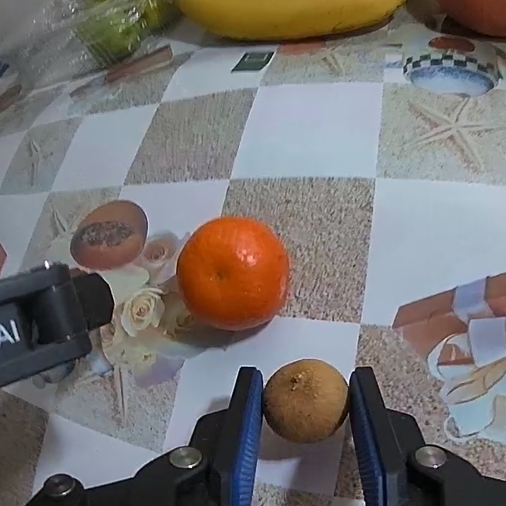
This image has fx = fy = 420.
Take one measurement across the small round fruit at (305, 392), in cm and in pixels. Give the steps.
Real size ≈ 2.5 cm
Edges: (305, 358), (305, 443)
Apparent size = 443 − 358 = 85 px
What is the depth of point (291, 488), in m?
0.13
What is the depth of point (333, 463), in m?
0.13
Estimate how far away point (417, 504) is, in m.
0.07
